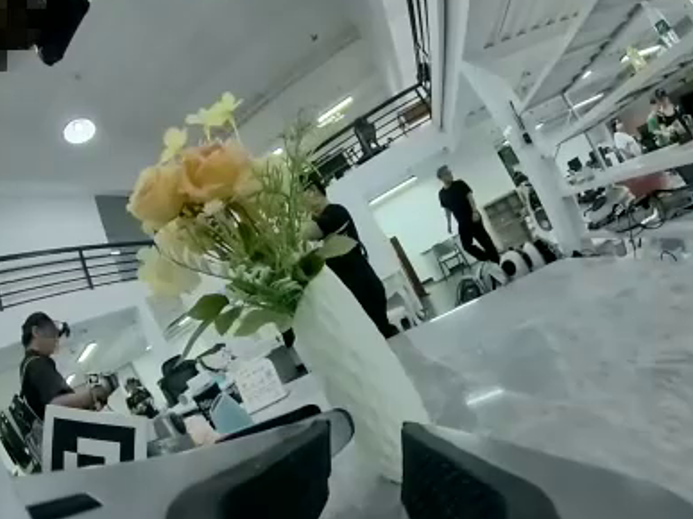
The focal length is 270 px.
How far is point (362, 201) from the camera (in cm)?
370.1
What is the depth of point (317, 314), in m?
0.203
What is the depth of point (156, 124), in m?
4.378
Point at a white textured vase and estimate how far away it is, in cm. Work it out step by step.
Pixel: (341, 346)
Endpoints: (327, 397), (394, 356)
Apparent size = √((394 − 327)² + (397 − 356)²) = 79 px
Actual size ≈ 6.5 cm
Depth = focal length × actual size / apparent size = 270 × 6.5 / 79 = 22.2 cm
